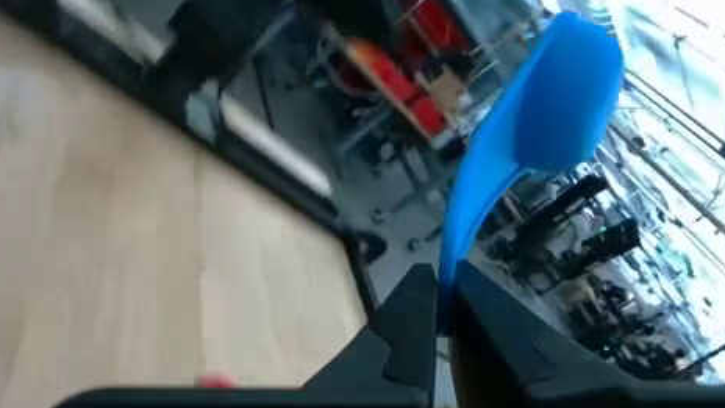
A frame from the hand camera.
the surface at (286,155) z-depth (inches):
32.5
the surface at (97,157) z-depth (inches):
18.2
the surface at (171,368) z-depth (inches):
15.1
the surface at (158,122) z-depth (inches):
23.0
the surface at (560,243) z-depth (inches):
193.5
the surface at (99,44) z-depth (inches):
21.4
